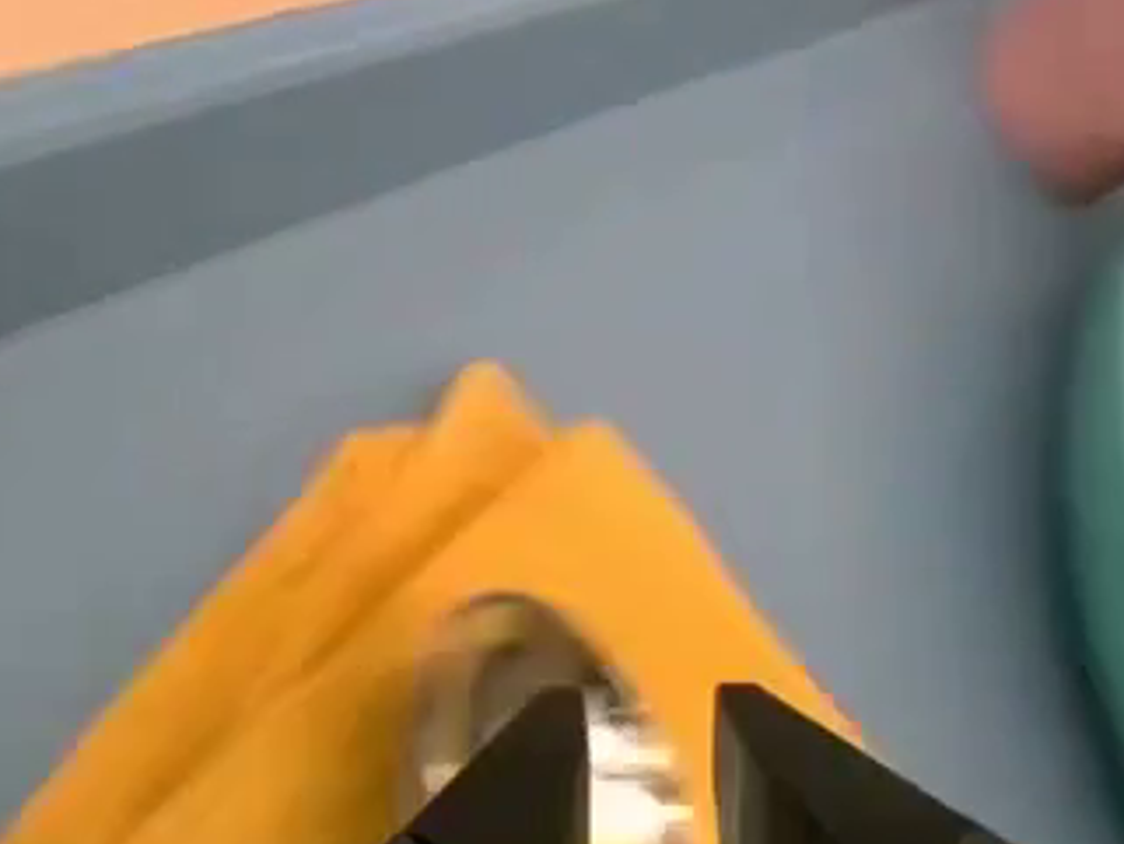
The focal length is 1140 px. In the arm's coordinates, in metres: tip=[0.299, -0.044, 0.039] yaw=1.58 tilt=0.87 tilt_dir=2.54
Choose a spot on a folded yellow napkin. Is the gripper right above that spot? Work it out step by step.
Folded yellow napkin: at (281, 688)
Where the gripper would land: (402, 771)
Error right in the image: about -0.020 m
Error up in the image: about 0.007 m
Image right, in the arm's axes = (cos(yaw), sin(yaw)) = (cos(1.58), sin(1.58)) = (-0.009, 1.000)
Image up, in the arm's axes = (-sin(yaw), cos(yaw)) = (-1.000, -0.009)
Move = error right * image right + error up * image up = -0.020 * (-0.009, 1.000) + 0.007 * (-1.000, -0.009) = (-0.007, -0.020) m
Goal = tip + move = (0.299, -0.044) + (-0.007, -0.020) = (0.292, -0.064) m
Distance to move = sqrt((-0.007)^2 + (-0.020)^2) = 0.021 m
Lined up (within 0.02 m)? 0.021 >= 0.02, so no
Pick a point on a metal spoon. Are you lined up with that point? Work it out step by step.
Metal spoon: at (498, 660)
Where the gripper would land: (402, 771)
Error right in the image: about 0.004 m
Error up in the image: about 0.012 m
Image right, in the arm's axes = (cos(yaw), sin(yaw)) = (cos(1.58), sin(1.58)) = (-0.009, 1.000)
Image up, in the arm's axes = (-sin(yaw), cos(yaw)) = (-1.000, -0.009)
Move = error right * image right + error up * image up = 0.004 * (-0.009, 1.000) + 0.012 * (-1.000, -0.009) = (-0.012, 0.004) m
Goal = tip + move = (0.299, -0.044) + (-0.012, 0.004) = (0.287, -0.040) m
Distance to move = sqrt((-0.012)^2 + 0.004^2) = 0.013 m
Lined up (within 0.02 m)? 0.013 < 0.02, so yes
